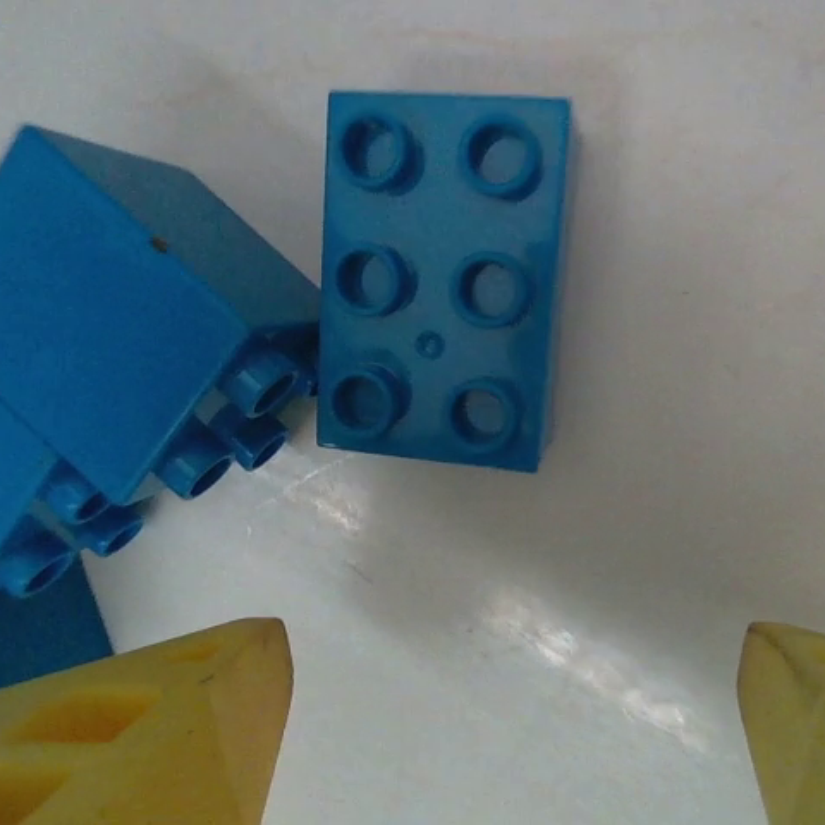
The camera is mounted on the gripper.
Interpolating halfway from the smooth-sided blue block near [16, 640] toward the blue lego near [447, 184], is the new point to the left or right of where you started?

right

Were this image turned on its side clockwise, would the blue lego near [447, 184] be shown below or above the smooth-sided blue block near [16, 640]?

below

If each half of the frame held a separate inventory, which half's inventory, right or left, would contain the blue brick near [31, 511]?

left

When a scanner sweeps this picture from top to bottom, does it reach the blue brick near [31, 511] earlier than the blue lego near [447, 184]?

no

